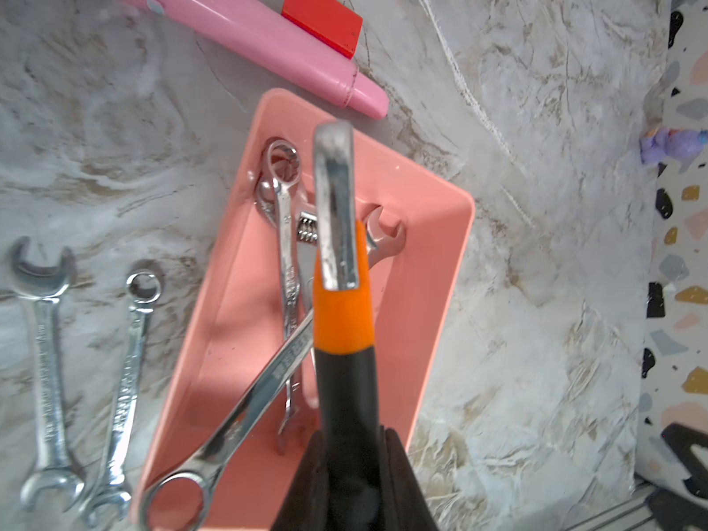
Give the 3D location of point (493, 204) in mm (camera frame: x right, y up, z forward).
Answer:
(152, 62, 328)

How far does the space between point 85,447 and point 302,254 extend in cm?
20.0

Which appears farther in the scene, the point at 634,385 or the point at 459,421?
the point at 634,385

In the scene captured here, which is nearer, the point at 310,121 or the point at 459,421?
the point at 310,121

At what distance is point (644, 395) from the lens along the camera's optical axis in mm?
499

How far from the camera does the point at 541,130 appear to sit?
0.346 m

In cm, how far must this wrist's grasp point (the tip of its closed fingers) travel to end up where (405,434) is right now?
13.8

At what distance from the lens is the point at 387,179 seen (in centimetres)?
22.0

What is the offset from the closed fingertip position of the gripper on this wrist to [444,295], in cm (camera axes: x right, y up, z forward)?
(6.3, 3.3, 11.6)

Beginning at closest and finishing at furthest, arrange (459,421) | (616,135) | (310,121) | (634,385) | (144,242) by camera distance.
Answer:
(310,121) < (144,242) < (459,421) < (616,135) < (634,385)

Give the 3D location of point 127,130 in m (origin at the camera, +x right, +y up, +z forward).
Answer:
(-0.157, 0.087, 0.210)

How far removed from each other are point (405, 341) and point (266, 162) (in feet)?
0.532

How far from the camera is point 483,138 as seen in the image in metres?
0.318

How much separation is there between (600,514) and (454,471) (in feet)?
0.988

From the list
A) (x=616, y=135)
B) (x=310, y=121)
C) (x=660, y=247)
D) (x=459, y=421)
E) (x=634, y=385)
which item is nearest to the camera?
(x=310, y=121)

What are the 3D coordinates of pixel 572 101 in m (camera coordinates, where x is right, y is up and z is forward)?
(0.261, 0.183, 0.362)

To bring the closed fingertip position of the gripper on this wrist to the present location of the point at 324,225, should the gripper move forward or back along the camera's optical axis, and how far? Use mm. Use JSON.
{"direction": "back", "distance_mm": 35}

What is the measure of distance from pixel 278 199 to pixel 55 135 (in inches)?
5.74

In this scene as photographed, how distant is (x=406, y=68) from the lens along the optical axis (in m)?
0.282

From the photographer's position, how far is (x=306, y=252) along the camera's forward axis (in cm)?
24.0

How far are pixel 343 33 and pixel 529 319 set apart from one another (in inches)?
13.29

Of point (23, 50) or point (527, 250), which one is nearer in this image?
point (23, 50)

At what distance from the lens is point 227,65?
0.751ft

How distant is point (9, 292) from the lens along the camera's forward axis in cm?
19.1

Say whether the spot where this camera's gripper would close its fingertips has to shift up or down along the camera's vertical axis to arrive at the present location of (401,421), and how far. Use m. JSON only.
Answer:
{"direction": "down", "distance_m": 0.056}

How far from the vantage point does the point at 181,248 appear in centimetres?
22.5

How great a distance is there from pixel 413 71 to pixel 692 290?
52.8 centimetres
